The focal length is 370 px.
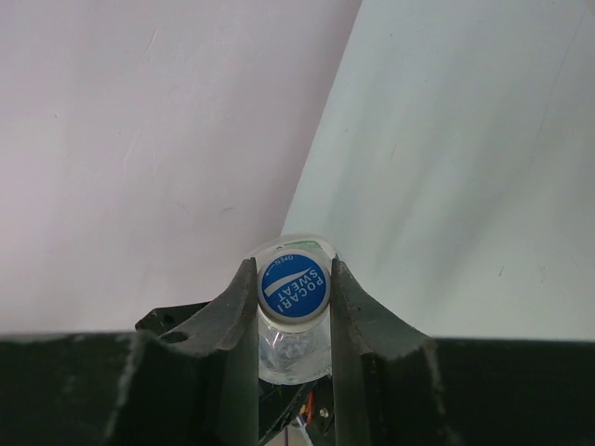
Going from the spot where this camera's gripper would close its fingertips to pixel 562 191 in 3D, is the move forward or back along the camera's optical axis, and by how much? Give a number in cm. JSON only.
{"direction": "forward", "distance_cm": 18.8}

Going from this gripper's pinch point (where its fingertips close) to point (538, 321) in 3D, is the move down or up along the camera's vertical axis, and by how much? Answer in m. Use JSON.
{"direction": "down", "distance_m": 0.073}

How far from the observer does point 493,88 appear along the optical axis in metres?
0.42

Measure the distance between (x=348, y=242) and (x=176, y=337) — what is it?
537 mm

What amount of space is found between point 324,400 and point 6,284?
611 mm

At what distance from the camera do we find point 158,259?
774mm

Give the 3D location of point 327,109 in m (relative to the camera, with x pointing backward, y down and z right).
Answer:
(-0.726, -0.232, 0.052)

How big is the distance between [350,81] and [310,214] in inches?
10.20

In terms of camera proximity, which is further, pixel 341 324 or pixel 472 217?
pixel 472 217

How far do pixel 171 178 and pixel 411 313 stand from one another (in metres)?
0.52

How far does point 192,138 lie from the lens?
70.6 cm

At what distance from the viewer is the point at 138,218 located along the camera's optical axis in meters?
0.72

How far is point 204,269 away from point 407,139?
534 millimetres

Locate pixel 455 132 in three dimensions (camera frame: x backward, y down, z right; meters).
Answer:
(-0.454, -0.117, 0.193)

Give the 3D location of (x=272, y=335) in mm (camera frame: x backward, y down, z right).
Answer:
(-144, 44, -11)

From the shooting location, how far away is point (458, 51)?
0.47m

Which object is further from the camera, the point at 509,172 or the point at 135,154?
the point at 135,154

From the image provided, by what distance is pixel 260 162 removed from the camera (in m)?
0.78

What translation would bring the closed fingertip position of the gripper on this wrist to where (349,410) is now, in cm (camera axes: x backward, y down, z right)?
(7.3, 2.3, 1.1)

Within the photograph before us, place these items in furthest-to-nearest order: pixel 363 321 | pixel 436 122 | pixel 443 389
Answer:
pixel 436 122
pixel 363 321
pixel 443 389

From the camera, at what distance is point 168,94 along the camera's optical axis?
65.8 centimetres

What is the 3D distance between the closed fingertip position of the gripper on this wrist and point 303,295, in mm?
20

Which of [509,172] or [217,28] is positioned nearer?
[509,172]

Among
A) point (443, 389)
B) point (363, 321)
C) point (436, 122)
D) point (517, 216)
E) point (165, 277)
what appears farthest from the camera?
point (165, 277)

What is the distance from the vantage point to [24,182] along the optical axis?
0.61m

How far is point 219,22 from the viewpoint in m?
0.65

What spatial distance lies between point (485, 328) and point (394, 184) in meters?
0.23
